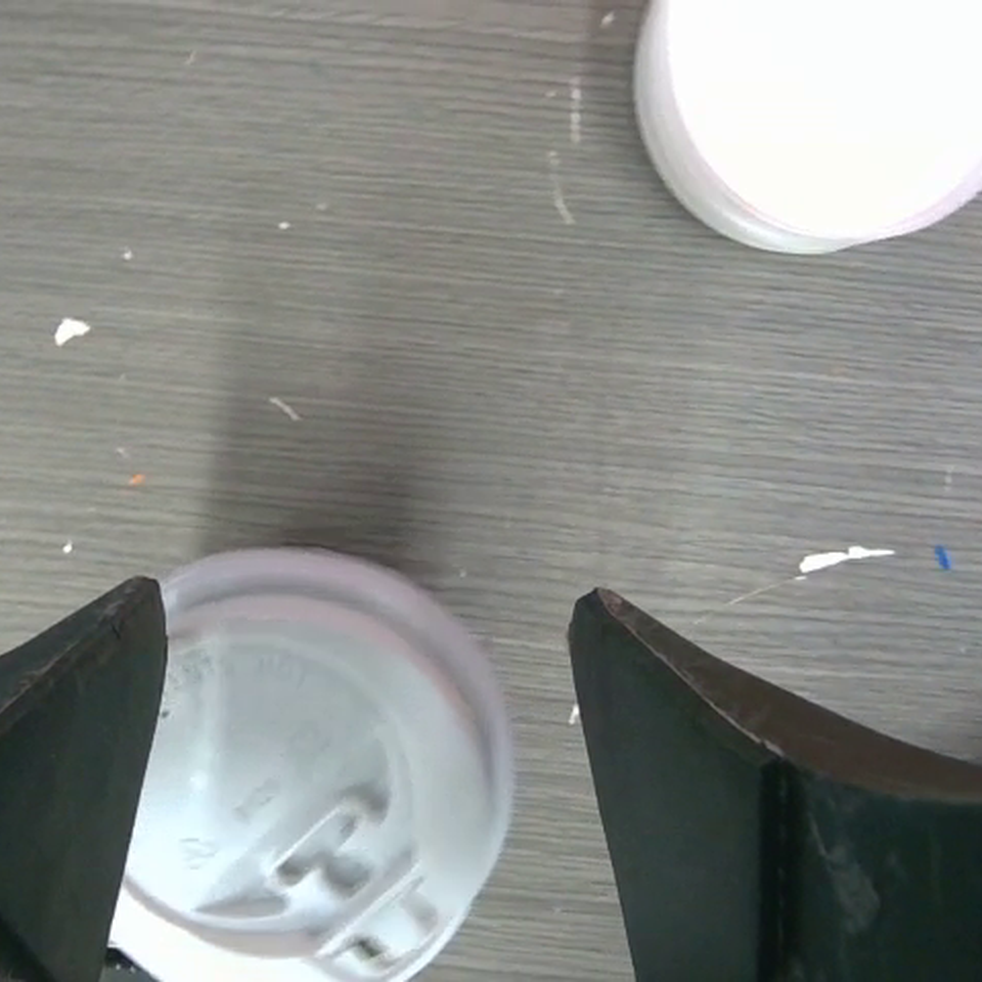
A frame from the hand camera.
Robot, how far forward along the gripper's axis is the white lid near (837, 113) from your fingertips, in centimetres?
About 11.8 centimetres
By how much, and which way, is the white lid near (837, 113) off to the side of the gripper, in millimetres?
Right by 109 millimetres
